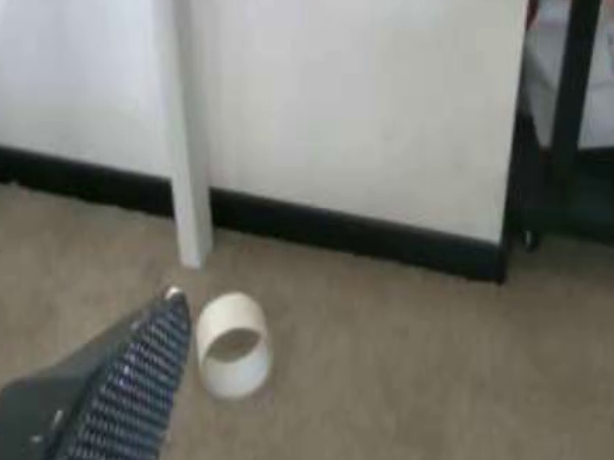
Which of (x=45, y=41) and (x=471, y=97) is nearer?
(x=471, y=97)

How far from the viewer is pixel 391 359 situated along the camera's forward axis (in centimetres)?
83.9

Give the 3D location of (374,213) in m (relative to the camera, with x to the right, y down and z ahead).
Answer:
(0.101, -0.017, 0.964)

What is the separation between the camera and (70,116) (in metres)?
1.05

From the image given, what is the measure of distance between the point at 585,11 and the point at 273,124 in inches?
17.43

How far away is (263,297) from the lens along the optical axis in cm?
92.6

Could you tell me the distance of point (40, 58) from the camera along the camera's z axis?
3.370 feet

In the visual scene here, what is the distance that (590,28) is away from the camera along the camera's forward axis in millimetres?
893

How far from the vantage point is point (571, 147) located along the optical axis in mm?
960

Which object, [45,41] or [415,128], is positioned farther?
[45,41]

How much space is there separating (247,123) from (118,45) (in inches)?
7.60

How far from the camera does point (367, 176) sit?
3.100 feet

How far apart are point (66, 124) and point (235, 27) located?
30.2 centimetres

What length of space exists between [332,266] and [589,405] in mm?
374

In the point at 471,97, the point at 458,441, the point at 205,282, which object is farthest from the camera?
the point at 205,282

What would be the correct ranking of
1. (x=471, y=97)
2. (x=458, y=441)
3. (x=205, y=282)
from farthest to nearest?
1. (x=205, y=282)
2. (x=471, y=97)
3. (x=458, y=441)

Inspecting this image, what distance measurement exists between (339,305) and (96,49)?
0.43 meters

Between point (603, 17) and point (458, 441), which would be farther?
point (603, 17)

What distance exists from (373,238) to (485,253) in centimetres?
16.0

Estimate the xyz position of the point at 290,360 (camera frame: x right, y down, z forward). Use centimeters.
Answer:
(-1.5, 11.9, 83.9)

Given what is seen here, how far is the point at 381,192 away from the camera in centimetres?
94.9

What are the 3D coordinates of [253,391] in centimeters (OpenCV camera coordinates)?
(-5.6, 14.0, 80.6)

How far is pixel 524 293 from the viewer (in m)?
0.93
